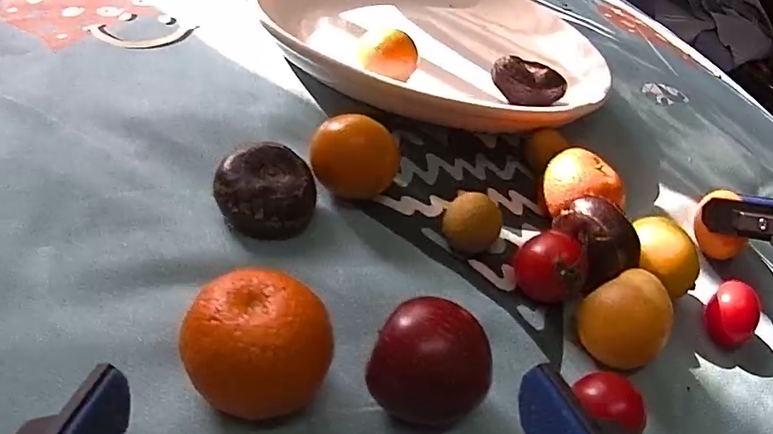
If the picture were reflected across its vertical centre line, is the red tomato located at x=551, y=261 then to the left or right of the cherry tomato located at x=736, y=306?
right

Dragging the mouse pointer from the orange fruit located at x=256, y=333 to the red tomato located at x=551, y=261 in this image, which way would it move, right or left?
right

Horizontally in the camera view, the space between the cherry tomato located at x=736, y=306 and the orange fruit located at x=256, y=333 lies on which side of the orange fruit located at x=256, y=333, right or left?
right

